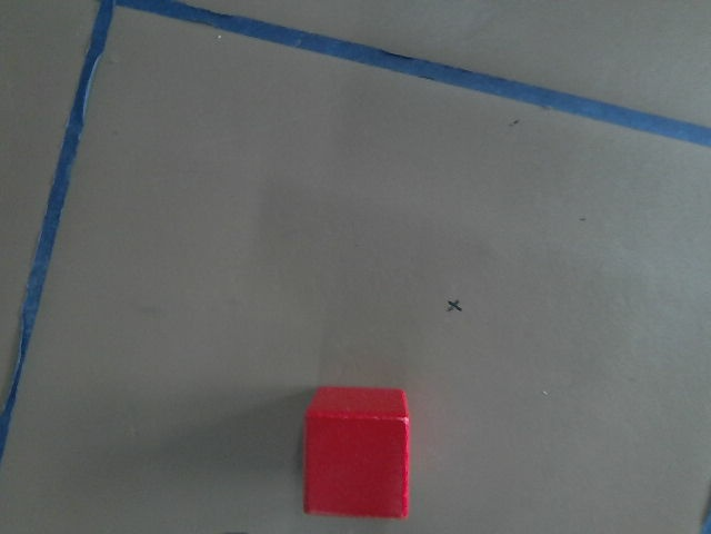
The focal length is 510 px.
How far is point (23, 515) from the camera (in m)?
0.298
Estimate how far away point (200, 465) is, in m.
0.293
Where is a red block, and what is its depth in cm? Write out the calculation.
Position in the image: (357, 434)
Edge pixels: (304, 452), (408, 452)
Apparent size = 408 − 304 = 104 px
Physical size ≈ 4.8 cm
Distance from the camera = focal length × physical size ÷ apparent size = 510 × 4.8 ÷ 104 = 23.5 cm
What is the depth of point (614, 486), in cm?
28.2
